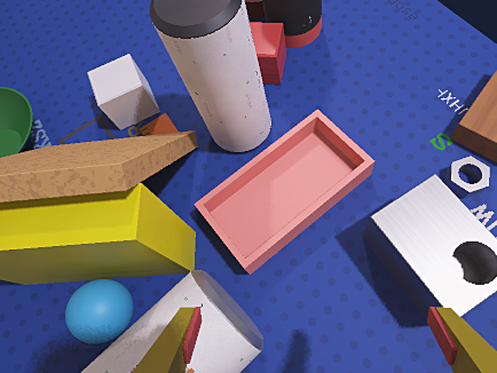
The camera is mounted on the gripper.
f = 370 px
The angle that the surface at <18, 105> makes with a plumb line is 46 degrees.
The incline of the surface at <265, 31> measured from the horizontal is 0 degrees.
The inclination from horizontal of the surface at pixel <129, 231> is 1 degree.
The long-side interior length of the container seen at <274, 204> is 0.113 m.
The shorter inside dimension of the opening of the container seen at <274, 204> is 0.053 m.
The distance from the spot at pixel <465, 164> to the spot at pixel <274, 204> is 0.145 m.
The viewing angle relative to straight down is 26 degrees.
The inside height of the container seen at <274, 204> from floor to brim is 0.018 m.
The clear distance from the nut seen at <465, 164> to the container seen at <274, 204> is 0.056 m.
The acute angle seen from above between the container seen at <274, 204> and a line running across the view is 37 degrees.
